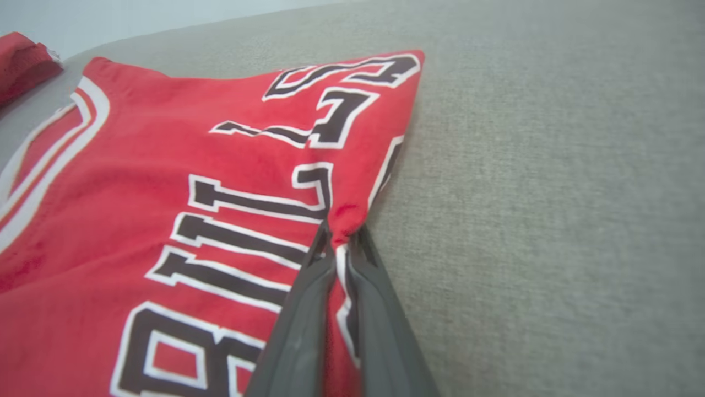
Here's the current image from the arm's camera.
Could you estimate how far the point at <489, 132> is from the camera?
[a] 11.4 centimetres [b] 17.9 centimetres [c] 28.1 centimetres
a
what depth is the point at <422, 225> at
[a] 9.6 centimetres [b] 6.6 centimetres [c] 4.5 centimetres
a
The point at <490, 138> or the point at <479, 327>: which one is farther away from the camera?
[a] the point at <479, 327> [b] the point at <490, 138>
b
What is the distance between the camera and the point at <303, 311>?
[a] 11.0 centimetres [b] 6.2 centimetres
b
